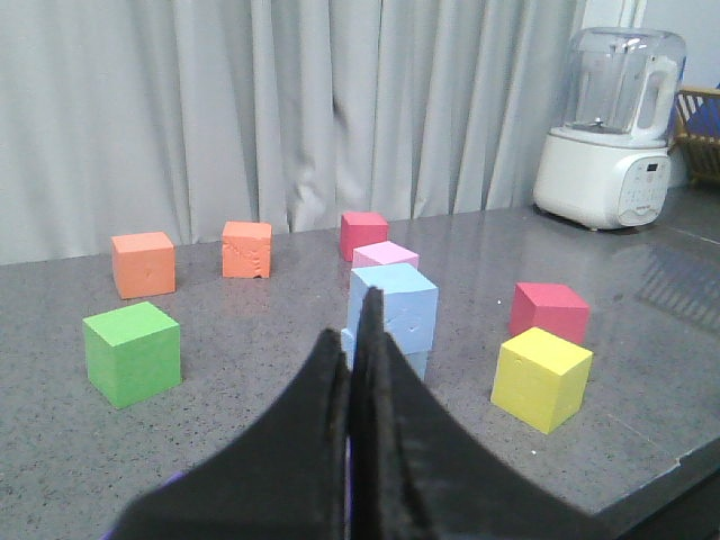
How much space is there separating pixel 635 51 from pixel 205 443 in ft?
3.233

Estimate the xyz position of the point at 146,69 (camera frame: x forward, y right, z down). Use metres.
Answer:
(0.747, -0.288, -0.236)

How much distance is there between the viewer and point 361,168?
960 millimetres

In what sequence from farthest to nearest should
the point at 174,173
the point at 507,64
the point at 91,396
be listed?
the point at 507,64 → the point at 174,173 → the point at 91,396

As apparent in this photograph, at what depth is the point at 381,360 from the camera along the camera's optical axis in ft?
0.334

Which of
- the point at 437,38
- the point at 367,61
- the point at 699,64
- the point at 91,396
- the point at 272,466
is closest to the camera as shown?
the point at 272,466

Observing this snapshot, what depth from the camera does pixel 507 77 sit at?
107.8cm

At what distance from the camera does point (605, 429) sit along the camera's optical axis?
49.9 cm

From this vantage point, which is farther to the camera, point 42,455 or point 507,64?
point 507,64

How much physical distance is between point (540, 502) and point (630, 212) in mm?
1111

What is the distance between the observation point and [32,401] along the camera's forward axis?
475 millimetres

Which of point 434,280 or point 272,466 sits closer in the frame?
point 272,466

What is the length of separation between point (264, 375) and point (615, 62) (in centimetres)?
88.6

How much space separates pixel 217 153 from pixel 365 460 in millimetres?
771

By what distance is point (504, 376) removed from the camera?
20.02 inches

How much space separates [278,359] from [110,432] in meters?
0.169

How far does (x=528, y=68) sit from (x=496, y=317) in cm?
61.2

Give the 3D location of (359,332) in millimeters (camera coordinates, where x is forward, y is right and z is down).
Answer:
(126, 0, 20)

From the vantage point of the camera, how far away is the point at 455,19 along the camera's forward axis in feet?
3.134

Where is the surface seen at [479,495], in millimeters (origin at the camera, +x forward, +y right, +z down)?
(63, 14, 29)

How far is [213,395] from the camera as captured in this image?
0.501 metres

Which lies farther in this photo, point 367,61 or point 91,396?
point 367,61

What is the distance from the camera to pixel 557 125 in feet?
3.759
